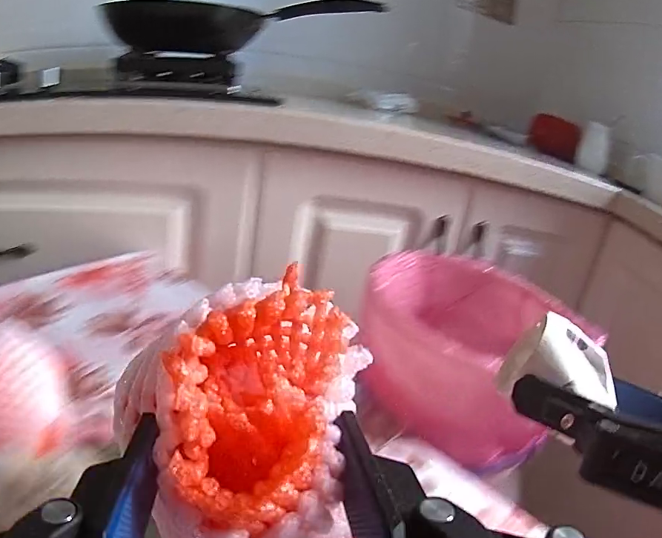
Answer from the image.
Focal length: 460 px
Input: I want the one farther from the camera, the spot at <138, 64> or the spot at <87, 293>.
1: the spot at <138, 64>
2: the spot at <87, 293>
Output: 1
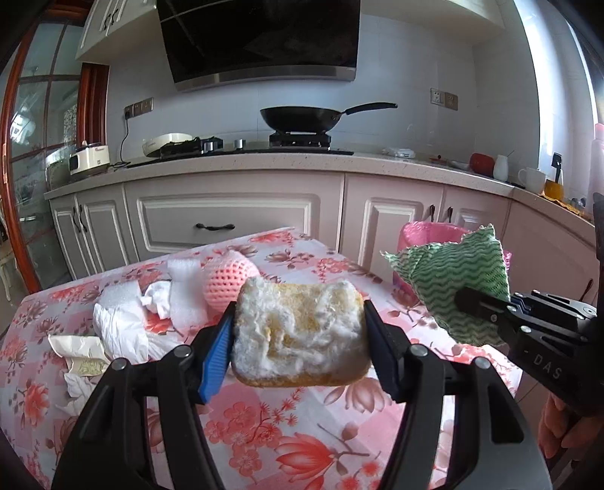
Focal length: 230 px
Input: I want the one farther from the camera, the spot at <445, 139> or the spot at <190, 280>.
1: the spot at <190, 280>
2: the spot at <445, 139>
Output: 2
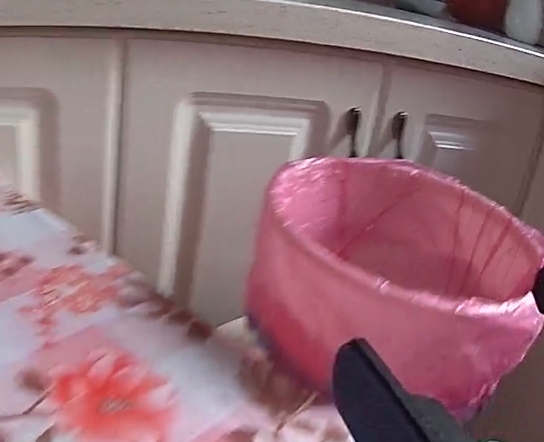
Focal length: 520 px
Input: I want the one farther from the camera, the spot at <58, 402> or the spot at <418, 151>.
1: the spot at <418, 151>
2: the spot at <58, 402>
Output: 1
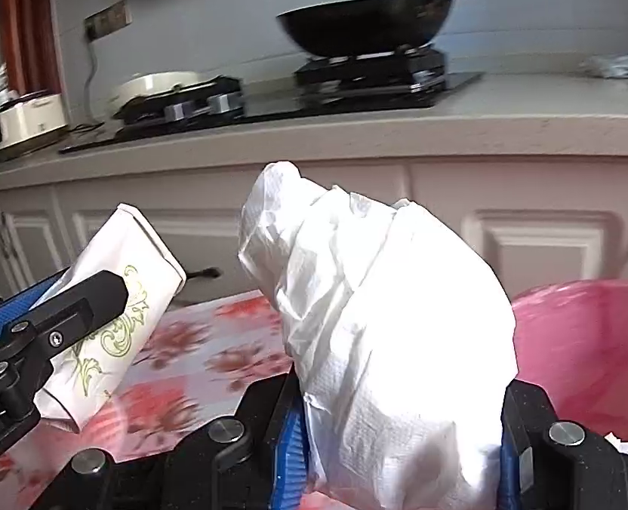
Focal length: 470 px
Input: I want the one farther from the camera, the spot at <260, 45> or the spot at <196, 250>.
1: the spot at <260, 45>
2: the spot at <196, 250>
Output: 1
